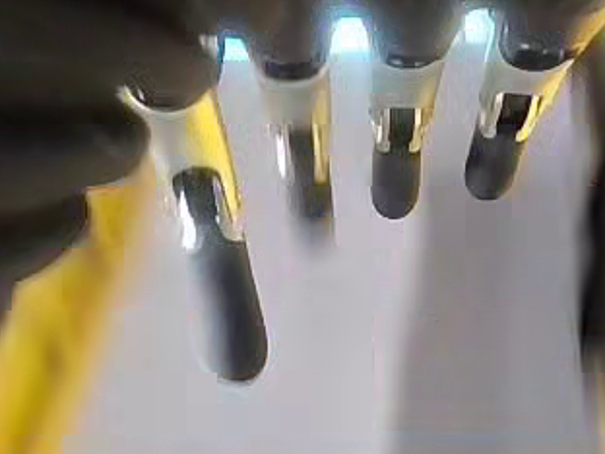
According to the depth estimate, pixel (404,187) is 17 cm from the camera.
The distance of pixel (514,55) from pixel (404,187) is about 6 cm.
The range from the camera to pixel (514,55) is 12 cm.
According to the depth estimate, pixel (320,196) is 16 cm from the camera.
